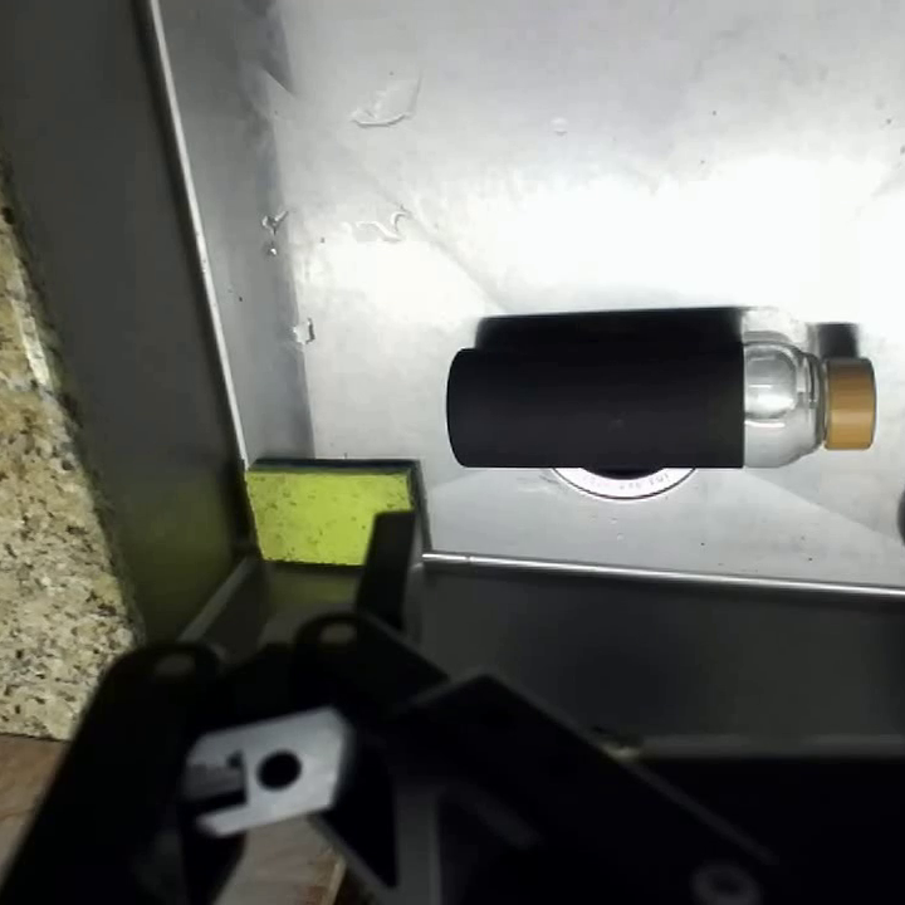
Input: Next, the distance between the round drain near (627, 487) and the yellow-green sponge near (328, 514). Measure in millimeters. No need to be exact.
Output: 215 millimeters
Input: What size is the bottle near (598, 409) along its longest edge (millimeters)? No need to be exact.
Output: 234 millimeters
Input: Which sits in front relative to the camera, the bottle near (598, 409) or the round drain near (627, 487)?
Output: The bottle
Input: I'd like the distance from the camera to the yellow-green sponge near (328, 514). Measure in millimeters. No need to be exact.
Output: 661 millimeters
